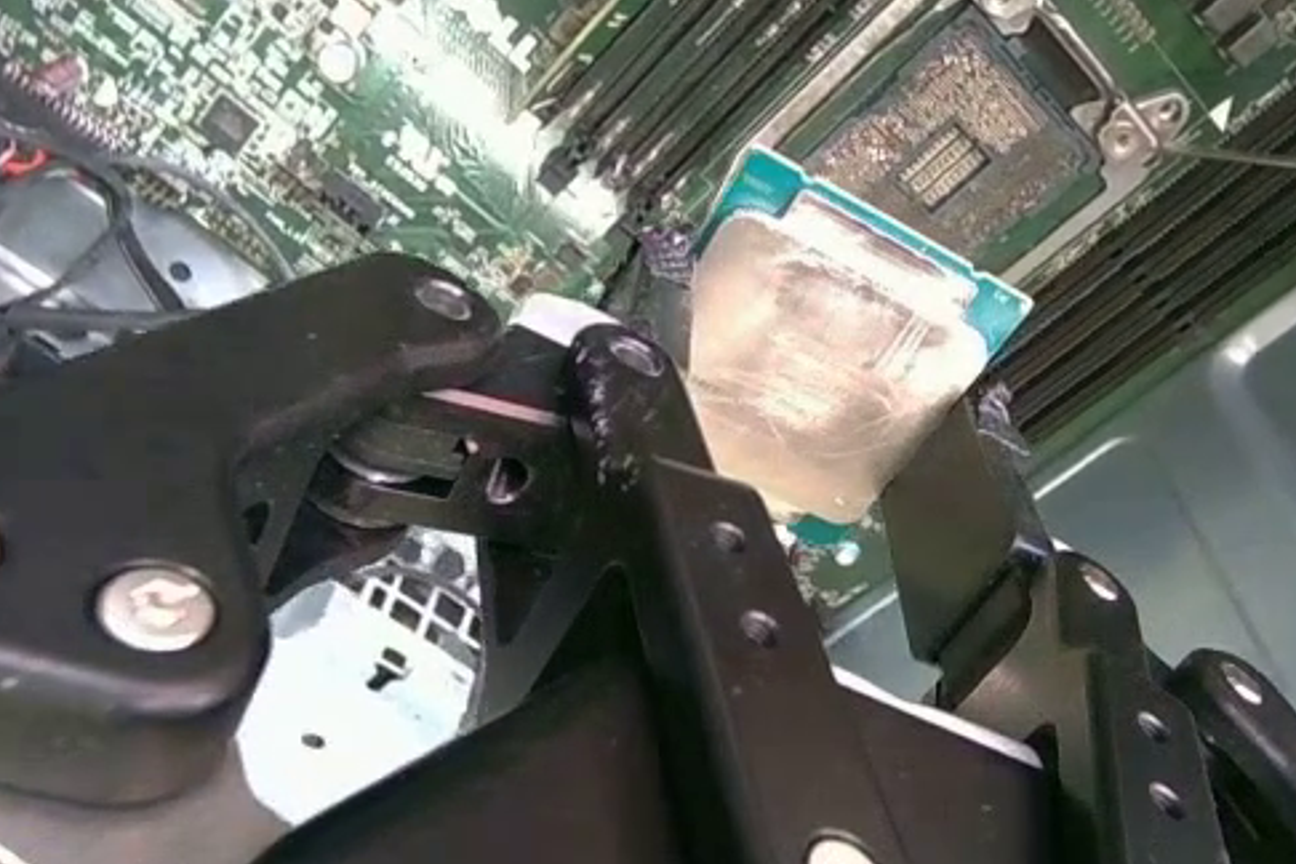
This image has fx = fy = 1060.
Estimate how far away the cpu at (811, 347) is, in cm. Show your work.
Physical size ≈ 4.0 cm
Endpoints: (691, 275), (931, 419)
Size in pixels = √((931 − 691)² + (419 − 275)²) = 280 px
Depth = focal length × physical size / size in pixels = 1060 × 4.0 / 280 = 15.1 cm
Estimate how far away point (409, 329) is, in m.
0.10
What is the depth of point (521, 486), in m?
0.11
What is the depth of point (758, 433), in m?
0.15
